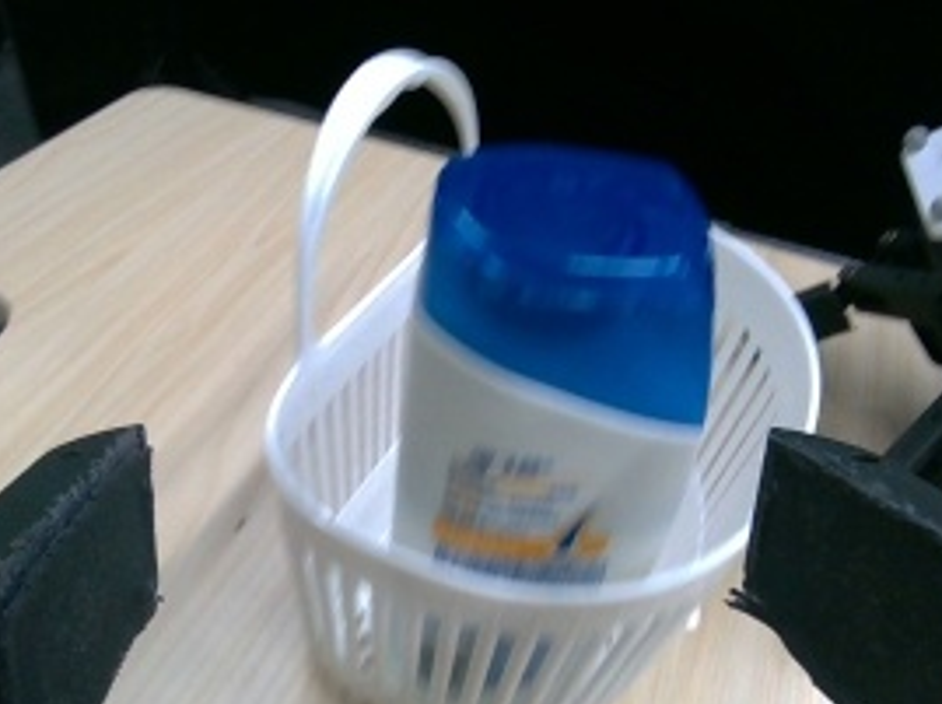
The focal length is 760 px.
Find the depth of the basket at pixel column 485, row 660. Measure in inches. Estimated at 7in.
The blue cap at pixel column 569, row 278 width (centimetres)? 4cm, roughly.
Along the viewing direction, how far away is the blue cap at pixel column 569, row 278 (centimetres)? Maybe 11cm.
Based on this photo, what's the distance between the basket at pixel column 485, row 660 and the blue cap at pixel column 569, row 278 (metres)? ~0.10m
